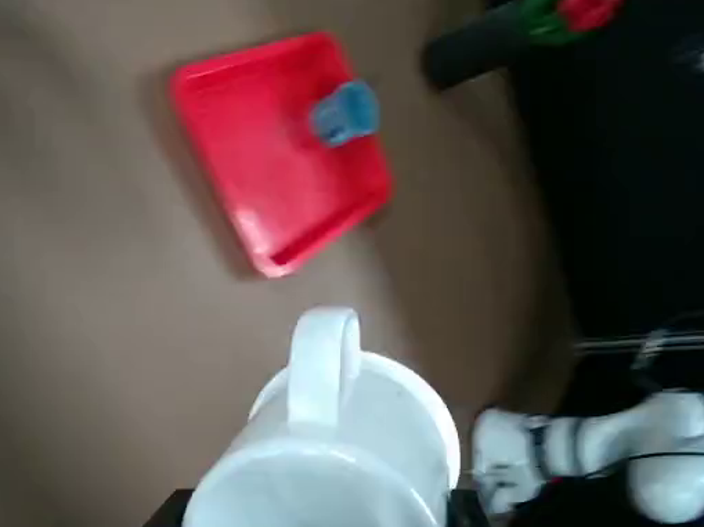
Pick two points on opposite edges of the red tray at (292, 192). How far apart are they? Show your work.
True size ≈ 25.7 cm
Edge pixels: (244, 51), (334, 238)
Apparent size = √((334 - 244)² + (238 - 51)²) = 208 px
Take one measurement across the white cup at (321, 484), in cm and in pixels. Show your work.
True size ≈ 5.7 cm
Edge pixels: (208, 473), (446, 498)
Apparent size = √((446 - 208)² + (498 - 473)²) = 239 px
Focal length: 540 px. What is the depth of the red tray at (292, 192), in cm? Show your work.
Depth = focal length · true size / apparent size = 540 · 25.7 / 208 = 66.7 cm
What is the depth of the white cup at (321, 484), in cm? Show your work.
Depth = focal length · true size / apparent size = 540 · 5.7 / 239 = 12.9 cm
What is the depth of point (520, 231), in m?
1.293
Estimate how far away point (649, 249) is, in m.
1.347
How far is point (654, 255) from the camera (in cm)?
134.8
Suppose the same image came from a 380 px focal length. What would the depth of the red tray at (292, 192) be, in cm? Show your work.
Depth = focal length · true size / apparent size = 380 · 25.7 / 208 = 47.0 cm
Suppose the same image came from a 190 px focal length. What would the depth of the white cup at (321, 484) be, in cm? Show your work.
Depth = focal length · true size / apparent size = 190 · 5.7 / 239 = 4.5 cm
